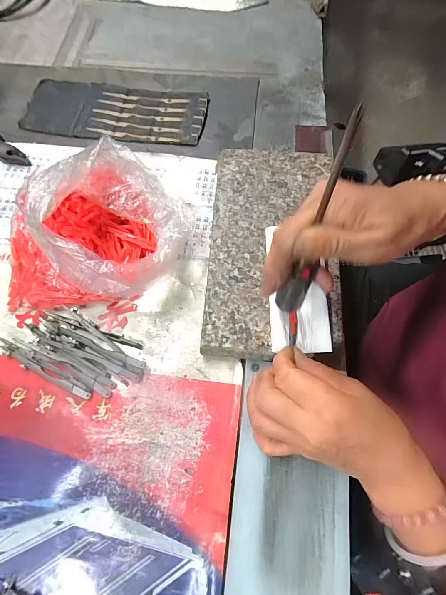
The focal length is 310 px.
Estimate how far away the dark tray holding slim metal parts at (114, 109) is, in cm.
42.5
